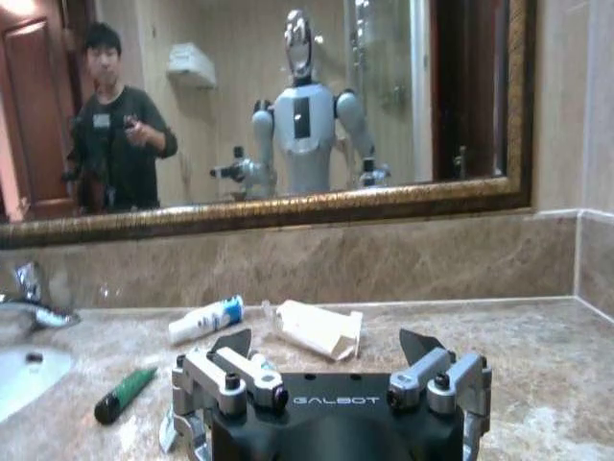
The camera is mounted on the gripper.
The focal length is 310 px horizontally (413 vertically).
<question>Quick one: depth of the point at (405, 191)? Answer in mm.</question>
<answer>593 mm</answer>
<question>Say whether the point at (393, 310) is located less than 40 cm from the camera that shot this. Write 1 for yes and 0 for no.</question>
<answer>0</answer>
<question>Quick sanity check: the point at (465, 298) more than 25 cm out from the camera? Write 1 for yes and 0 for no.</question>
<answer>1</answer>
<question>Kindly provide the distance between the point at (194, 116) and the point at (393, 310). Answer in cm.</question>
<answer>260.2 cm</answer>
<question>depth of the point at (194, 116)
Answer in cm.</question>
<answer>273.7 cm</answer>
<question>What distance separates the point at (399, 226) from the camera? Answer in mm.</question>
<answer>614 mm</answer>
